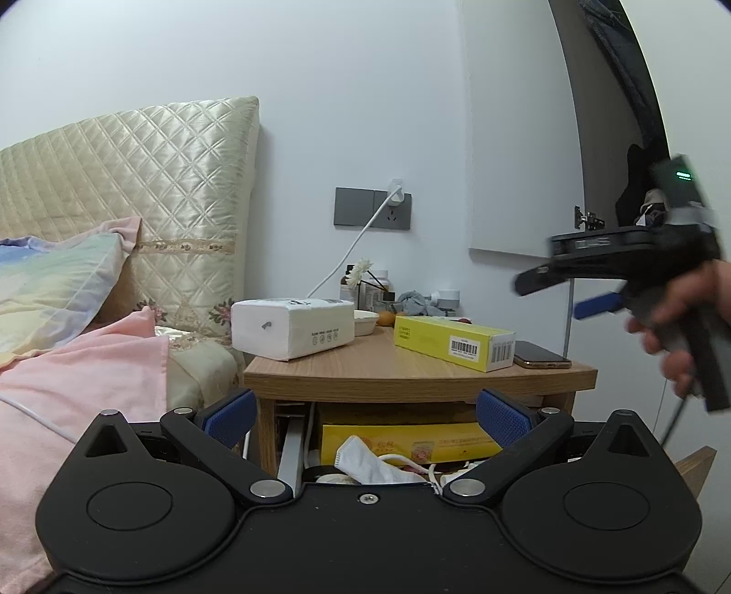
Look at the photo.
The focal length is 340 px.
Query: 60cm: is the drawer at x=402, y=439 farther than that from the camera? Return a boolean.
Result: false
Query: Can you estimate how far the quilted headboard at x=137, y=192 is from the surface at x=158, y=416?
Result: roughly 49.5cm
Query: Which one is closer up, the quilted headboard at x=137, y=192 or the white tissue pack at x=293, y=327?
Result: the white tissue pack
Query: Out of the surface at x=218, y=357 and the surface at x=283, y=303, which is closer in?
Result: the surface at x=283, y=303
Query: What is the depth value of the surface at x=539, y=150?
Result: roughly 73.9cm
